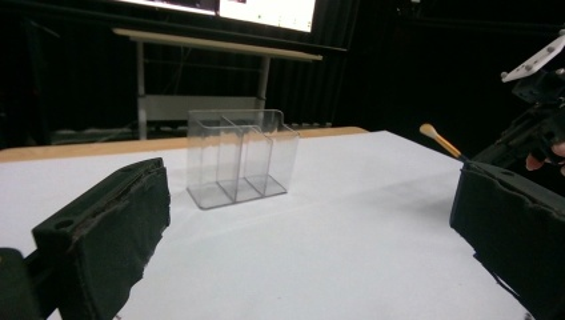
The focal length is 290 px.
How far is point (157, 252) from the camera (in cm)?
26.5
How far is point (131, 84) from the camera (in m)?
1.976
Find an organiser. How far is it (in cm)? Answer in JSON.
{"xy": [241, 140], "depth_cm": 32.2}
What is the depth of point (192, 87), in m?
2.032
